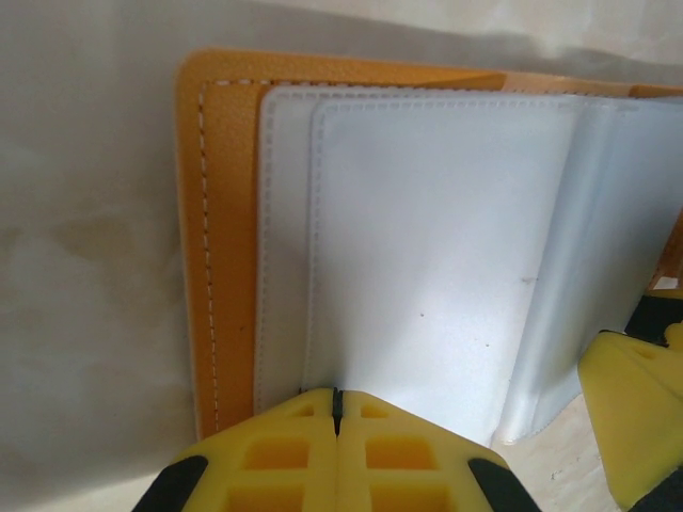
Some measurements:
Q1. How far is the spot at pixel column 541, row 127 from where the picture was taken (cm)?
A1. 8.3 centimetres.

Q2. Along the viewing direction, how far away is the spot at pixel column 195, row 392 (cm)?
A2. 7.9 centimetres.

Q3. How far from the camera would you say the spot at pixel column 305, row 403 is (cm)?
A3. 8.2 centimetres.

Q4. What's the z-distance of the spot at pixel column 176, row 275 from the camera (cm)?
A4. 7.1 centimetres.

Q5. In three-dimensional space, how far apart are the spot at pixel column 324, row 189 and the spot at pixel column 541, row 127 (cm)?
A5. 4.8 centimetres.

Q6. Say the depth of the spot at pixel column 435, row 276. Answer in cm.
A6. 8.6 centimetres.

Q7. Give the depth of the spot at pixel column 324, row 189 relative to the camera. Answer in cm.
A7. 6.6 centimetres.

